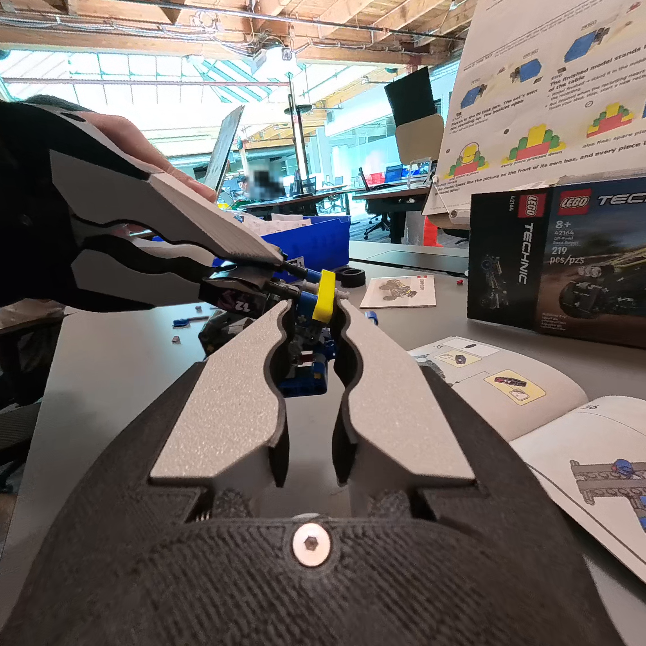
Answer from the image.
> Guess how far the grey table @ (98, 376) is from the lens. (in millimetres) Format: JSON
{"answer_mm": 370}
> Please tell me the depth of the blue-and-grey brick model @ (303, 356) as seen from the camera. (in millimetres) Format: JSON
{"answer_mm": 152}
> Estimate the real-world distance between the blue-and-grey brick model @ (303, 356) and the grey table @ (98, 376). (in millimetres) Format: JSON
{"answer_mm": 344}
